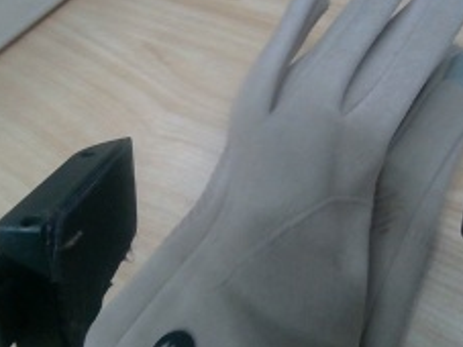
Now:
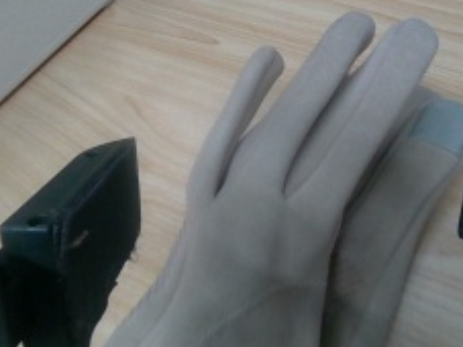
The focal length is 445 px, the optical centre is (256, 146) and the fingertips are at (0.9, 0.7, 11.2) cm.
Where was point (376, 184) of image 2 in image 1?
[415, 120]
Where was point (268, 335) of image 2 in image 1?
[326, 244]
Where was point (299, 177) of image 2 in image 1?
[355, 97]
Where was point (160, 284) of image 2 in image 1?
[201, 206]
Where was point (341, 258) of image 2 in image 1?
[383, 185]
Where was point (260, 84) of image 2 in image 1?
[310, 15]
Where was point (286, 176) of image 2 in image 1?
[344, 94]
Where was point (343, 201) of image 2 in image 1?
[396, 122]
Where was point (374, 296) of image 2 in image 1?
[414, 223]
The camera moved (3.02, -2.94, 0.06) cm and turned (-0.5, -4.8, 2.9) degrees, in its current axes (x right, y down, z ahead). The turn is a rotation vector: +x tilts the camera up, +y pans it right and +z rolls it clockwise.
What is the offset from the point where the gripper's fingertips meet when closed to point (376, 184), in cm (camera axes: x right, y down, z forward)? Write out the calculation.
Match in image 1: (415, 120)
Lens distortion: small
Without the rotation = (415, 120) rotated by (0.5, 4.8, -2.9) degrees = (457, 106)
Parallax in x = 457 - 376 = 81 px
Pixels from centre = 457 - 256 = 201 px
Depth = (focal length * move right - pixels from centre * move ahead) / parallax = (445 * 3.02 - 201 * 0.06) / 81 = (1343.9 - 12.06) / 81 = 1331.84 / 81 = 16.4 cm
Right of the camera = (x - centre x) * depth / focal length = (376 - 256) * 16.4 / 445 = 4.4 cm
Down from the camera = (y - centre y) * depth / focal length = (184 - 146) * 16.4 / 445 = 1.4 cm
From the fingertips = (right, down, depth) - fingertips = (4.4, 1.4, 16.4) - (0.9, 0.7, 11.2) = (3.5, 0.7, 5.2) cm
Between the fingers? no
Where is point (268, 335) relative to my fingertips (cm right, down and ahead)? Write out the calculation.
Match in image 1: (326, 244)
Lens distortion: small
Without the rotation = (326, 244) rotated by (0.5, 4.8, -2.9) degrees = (370, 237)
Parallax in x = 370 - 268 = 102 px
Pixels from centre = 370 - 256 = 114 px
Depth = (focal length * move right - pixels from centre * move ahead) / parallax = (445 * 3.02 - 114 * 0.06) / 102 = (1343.9 - 6.84) / 102 = 1337.06 / 102 = 13.1 cm
Right of the camera = (x - centre x) * depth / focal length = (268 - 256) * 13.1 / 445 = 0.4 cm
Down from the camera = (y - centre y) * depth / focal length = (335 - 146) * 13.1 / 445 = 5.6 cm
From the fingertips = (right, down, depth) - fingertips = (0.4, 5.6, 13.1) - (0.9, 0.7, 11.2) = (-0.5, 4.9, 1.9) cm
Between the fingers? no
